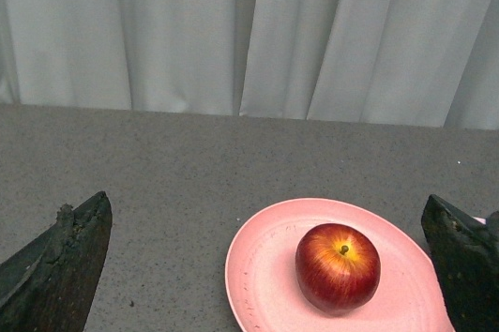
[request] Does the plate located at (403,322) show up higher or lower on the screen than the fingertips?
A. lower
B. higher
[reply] A
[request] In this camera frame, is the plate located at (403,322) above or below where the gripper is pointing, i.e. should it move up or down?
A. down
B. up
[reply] A
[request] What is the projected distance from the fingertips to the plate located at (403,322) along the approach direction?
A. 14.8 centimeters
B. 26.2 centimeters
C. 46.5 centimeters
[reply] A
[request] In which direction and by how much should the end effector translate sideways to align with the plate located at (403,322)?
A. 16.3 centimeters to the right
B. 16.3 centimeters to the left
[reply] A
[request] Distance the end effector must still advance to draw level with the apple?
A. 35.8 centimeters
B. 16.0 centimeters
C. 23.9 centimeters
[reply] B
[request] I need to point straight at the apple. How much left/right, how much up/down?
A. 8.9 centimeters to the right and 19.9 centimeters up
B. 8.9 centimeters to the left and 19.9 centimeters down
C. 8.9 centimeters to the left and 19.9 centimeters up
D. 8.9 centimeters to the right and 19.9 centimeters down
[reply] D
